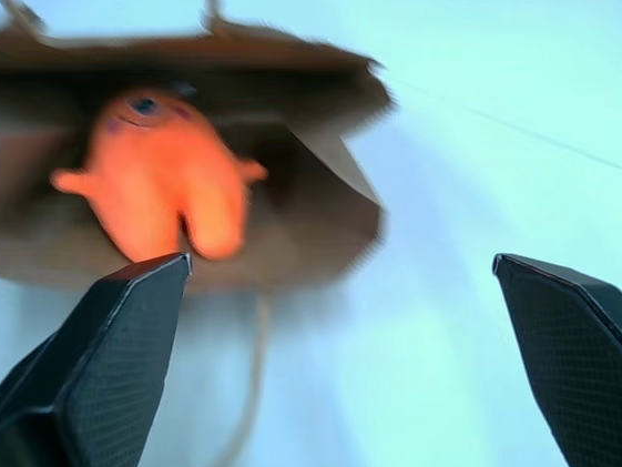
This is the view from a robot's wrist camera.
How far off is the spot at pixel (152, 233) from whoever took this picture, in cm?
approximately 20.7cm
How far off is the spot at pixel (83, 180) from whoever took this picture, in cm?
approximately 20.3cm
How far off is the spot at pixel (100, 115) from whoever took this picture, in cm?
approximately 22.6cm
How far off is the spot at pixel (112, 357) from whoever took this picture, in cm?
approximately 6.5cm
How far off is the spot at pixel (499, 127) from whoever took this picture, in cm?
approximately 36.3cm
How far off is the spot at pixel (152, 308) from whoever took this picture, in cm?
approximately 8.1cm
Give me the depth of the spot at pixel (157, 260). (Unit: cm)
approximately 9.6cm
